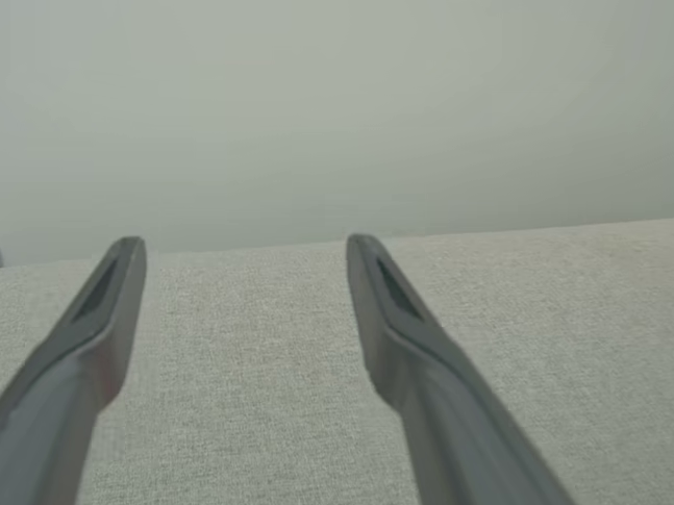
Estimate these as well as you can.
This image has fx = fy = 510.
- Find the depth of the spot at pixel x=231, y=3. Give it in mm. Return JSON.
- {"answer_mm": 537}
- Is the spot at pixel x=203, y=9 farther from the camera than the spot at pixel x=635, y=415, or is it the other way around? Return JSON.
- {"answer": "spot at pixel x=203, y=9"}
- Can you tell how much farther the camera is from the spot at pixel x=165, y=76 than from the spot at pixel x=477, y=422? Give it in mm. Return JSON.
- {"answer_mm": 489}
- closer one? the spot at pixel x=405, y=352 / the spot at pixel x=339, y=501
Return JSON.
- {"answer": "spot at pixel x=405, y=352"}
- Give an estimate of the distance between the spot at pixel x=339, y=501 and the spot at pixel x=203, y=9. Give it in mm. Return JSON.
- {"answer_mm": 497}
